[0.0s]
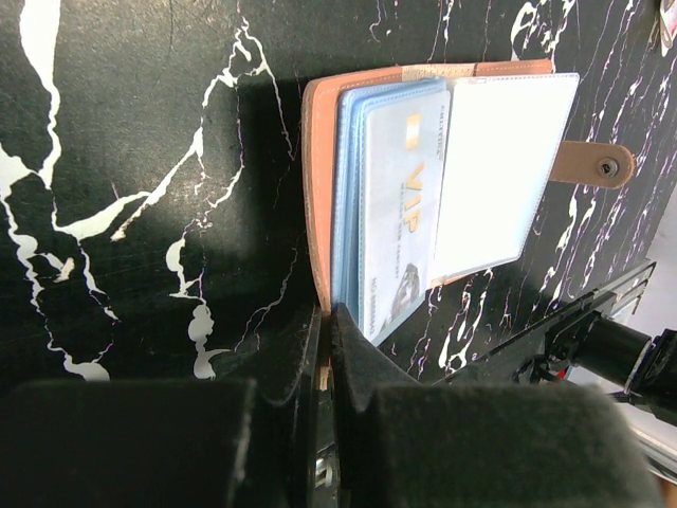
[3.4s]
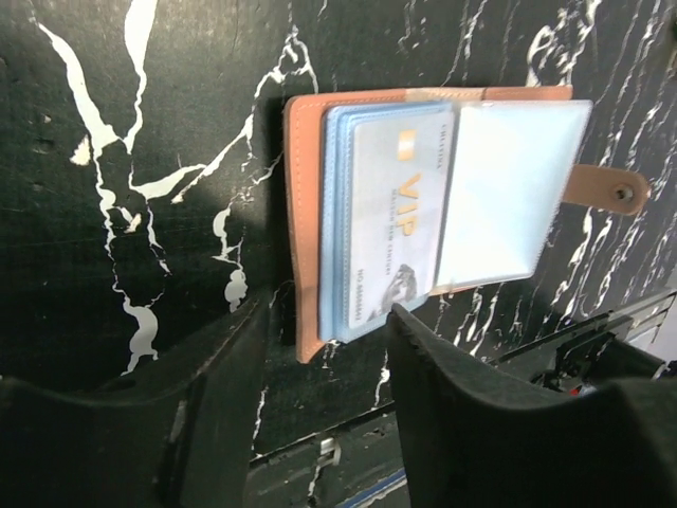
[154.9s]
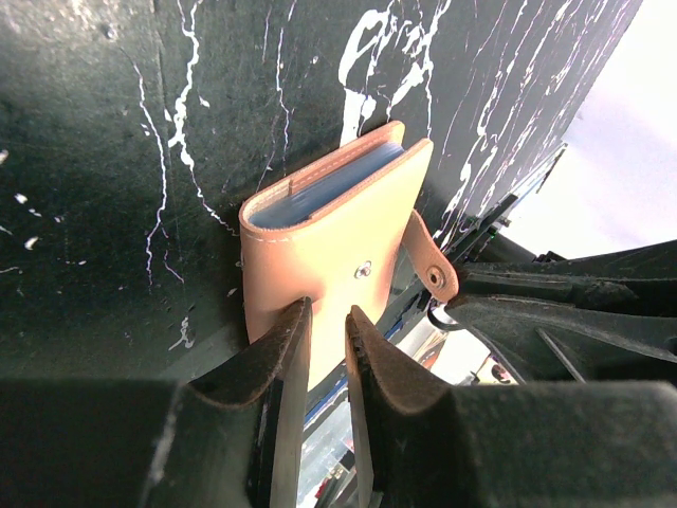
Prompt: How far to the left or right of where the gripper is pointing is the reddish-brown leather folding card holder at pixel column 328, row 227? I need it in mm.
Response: Right 1 millimeter.

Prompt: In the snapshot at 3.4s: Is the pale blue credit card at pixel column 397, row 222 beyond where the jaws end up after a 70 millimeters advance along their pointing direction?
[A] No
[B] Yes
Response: A

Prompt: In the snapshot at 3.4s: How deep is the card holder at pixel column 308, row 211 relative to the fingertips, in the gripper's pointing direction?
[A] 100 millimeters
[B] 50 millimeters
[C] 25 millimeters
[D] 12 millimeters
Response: C

